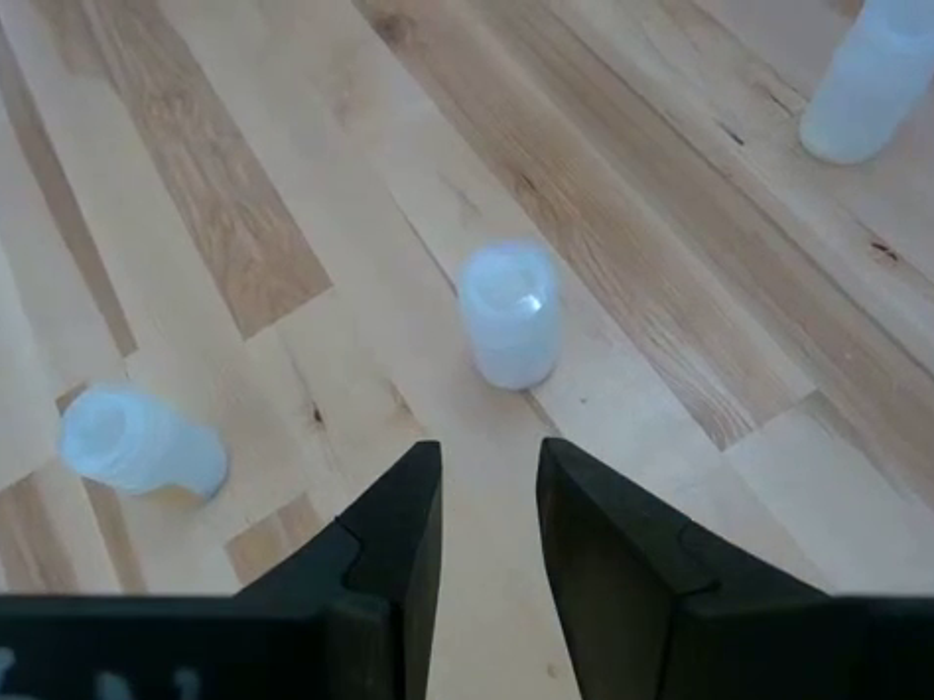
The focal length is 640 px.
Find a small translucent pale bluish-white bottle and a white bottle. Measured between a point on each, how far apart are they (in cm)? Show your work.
Small translucent pale bluish-white bottle: at (509, 284), depth: about 20.4 cm
White bottle: at (903, 38), depth: about 21.3 cm
Difference in the image plane: about 15.8 cm
Depth difference = 21.3 - 20.4 = 0.9 cm
Straight-line distance = sqrt(difference in the image plane^2 + depth difference^2) = sqrt(15.8^2 + 0.9^2) = 15.8 cm
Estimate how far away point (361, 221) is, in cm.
29.8
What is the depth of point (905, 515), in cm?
21.6
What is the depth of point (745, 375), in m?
0.24
